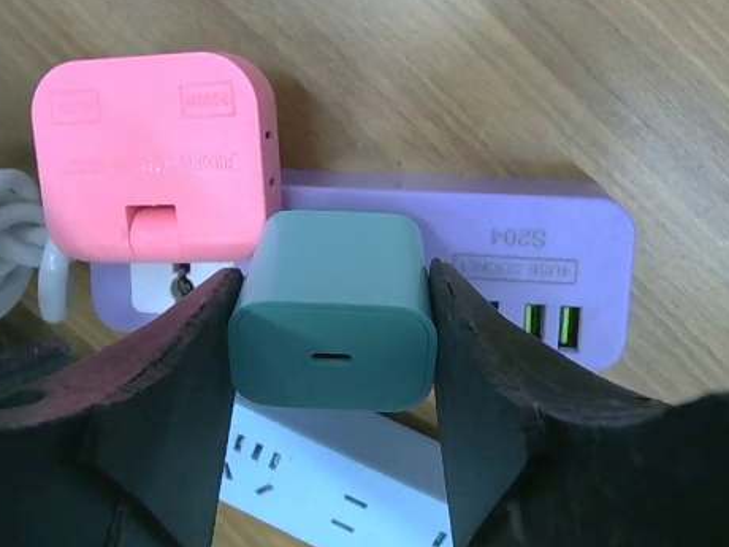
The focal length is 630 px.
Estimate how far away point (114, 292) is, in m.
0.191
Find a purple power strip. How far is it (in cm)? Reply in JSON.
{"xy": [514, 241], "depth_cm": 16.5}
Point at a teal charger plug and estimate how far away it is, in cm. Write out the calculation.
Position in the image: (332, 321)
Endpoints: (236, 305), (430, 315)
Span in pixels = sqrt((430 - 236)^2 + (315 - 305)^2) = 194 px
True span: about 3.8 cm
Depth = focal length * true span / span in pixels = 630 * 3.8 / 194 = 12.3 cm
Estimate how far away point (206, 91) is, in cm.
15.7
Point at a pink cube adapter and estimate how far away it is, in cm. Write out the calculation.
Position in the image: (149, 154)
Endpoints: (39, 167), (277, 152)
Span in pixels = sqrt((277 - 39)^2 + (167 - 152)^2) = 238 px
True span: about 6.5 cm
Depth = focal length * true span / span in pixels = 630 * 6.5 / 238 = 17.2 cm
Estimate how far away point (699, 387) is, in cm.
19.8
